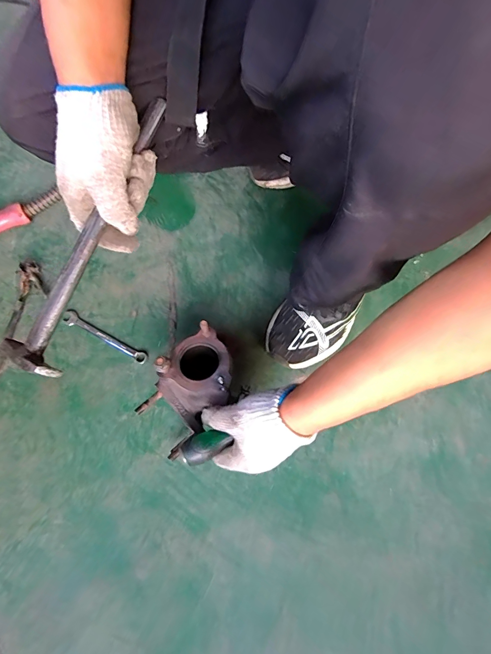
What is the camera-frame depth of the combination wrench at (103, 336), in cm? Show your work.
Edge pixels: (64, 314), (145, 361)
Actual size across the line of sight ≈ 15.6 cm
Size in the image = sqrt((145 - 64)^2 + (361 - 314)^2) = 94 px
Focal length ≈ 360 px
Distance = focal length * actual size / size in the image = 360 * 15.6 / 94 = 59.7 cm
